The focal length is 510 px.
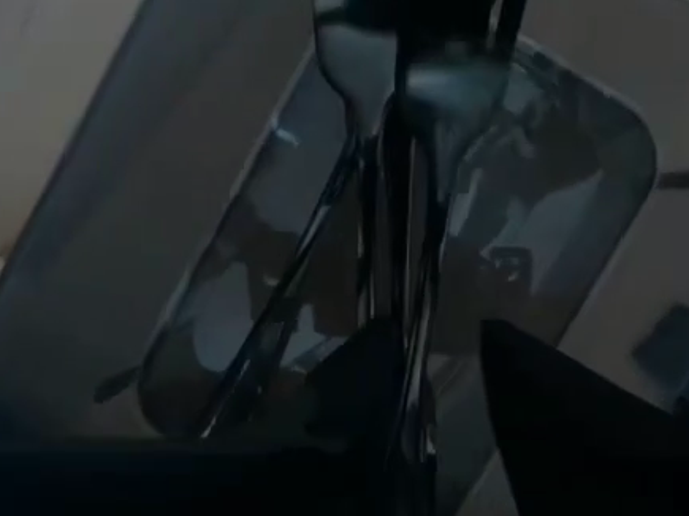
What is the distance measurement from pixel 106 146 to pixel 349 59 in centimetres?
11.0

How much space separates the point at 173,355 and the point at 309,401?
0.131 meters

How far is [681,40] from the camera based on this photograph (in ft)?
0.544

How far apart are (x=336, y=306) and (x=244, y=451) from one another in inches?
5.60

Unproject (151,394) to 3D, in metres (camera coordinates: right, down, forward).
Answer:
(-0.067, 0.048, 0.188)

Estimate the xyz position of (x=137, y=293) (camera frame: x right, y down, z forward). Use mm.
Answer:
(-71, 12, 185)

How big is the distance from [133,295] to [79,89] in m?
0.071

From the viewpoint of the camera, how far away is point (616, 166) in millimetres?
170

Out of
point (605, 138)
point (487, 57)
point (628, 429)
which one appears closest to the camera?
point (628, 429)

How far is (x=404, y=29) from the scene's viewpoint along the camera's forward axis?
0.331 ft

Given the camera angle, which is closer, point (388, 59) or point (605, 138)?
point (388, 59)

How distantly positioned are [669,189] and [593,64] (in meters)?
0.052

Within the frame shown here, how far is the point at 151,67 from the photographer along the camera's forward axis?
177mm

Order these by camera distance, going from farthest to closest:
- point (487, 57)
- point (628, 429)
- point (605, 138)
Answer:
point (605, 138), point (487, 57), point (628, 429)

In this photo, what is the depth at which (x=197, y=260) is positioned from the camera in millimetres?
182

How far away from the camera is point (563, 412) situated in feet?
0.210

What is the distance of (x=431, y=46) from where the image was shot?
10.1cm

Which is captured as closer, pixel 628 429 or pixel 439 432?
pixel 628 429

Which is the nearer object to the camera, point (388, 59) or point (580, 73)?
point (388, 59)

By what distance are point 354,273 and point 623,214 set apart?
0.320 ft

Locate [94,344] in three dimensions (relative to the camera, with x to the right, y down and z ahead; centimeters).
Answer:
(-8.6, 3.0, 18.8)

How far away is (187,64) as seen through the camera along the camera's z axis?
17.6 cm

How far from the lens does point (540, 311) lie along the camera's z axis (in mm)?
177
